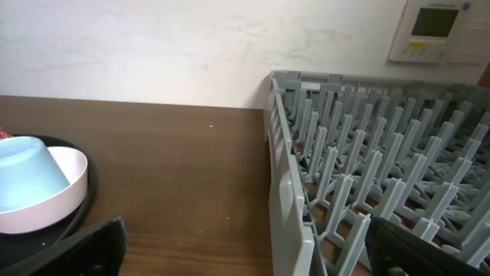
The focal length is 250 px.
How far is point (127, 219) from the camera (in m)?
0.306
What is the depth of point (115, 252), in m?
0.089
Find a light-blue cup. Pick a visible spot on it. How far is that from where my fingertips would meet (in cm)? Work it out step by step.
Where the fingertips would meet: at (242, 228), depth: about 9.5 cm
Light-blue cup: at (33, 179), depth: about 26.5 cm
Forward = object depth - fingertip depth = 26.5 - 9.5 = 17.0 cm
Right of the fingertips: about -22.5 cm
Down from the fingertips: about 1.0 cm
Straight-line distance = sqrt(forward^2 + right^2 + down^2) = sqrt(17.0^2 + (-22.5)^2 + 1.0^2) = 28.2 cm
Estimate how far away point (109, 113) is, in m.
0.562
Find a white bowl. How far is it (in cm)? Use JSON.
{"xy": [26, 219], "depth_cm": 26.0}
